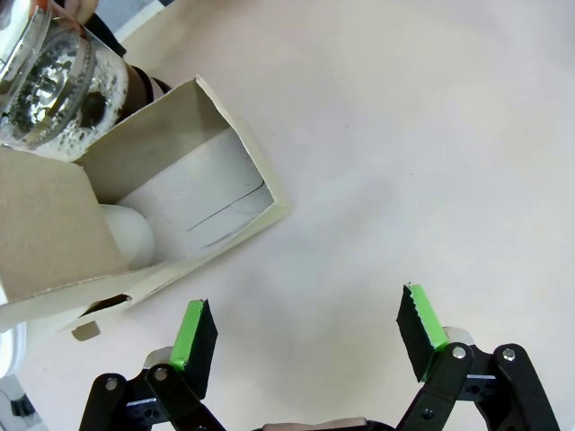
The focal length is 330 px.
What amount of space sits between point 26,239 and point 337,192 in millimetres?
201

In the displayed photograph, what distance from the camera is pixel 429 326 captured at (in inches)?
4.05

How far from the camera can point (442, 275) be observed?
224 mm

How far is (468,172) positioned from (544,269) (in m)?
0.109

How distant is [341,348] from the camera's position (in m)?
0.232

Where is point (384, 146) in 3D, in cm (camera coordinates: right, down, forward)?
(7.4, -5.6, 23.7)

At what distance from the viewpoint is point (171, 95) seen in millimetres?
167

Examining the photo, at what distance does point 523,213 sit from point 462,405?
16.6 centimetres

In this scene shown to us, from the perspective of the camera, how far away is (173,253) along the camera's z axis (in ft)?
0.839

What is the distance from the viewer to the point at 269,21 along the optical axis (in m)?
0.259

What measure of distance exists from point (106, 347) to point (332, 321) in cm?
21.3

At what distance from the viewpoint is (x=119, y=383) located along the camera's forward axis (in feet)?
0.267

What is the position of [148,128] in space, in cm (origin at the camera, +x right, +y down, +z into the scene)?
(-8.8, -5.8, 18.8)

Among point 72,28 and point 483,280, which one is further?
point 483,280

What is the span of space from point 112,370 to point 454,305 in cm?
30.8

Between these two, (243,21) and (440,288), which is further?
(243,21)

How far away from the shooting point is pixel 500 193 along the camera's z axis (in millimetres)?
221

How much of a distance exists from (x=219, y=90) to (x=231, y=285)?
164 mm

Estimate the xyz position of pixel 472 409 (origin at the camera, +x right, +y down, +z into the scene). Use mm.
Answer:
(156, 159, 210)

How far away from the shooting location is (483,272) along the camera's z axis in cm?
21.9

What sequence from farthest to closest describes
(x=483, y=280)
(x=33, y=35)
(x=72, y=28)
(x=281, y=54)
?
(x=281, y=54) > (x=483, y=280) > (x=72, y=28) > (x=33, y=35)

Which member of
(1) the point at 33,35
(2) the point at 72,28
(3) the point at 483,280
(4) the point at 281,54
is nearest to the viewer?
(1) the point at 33,35
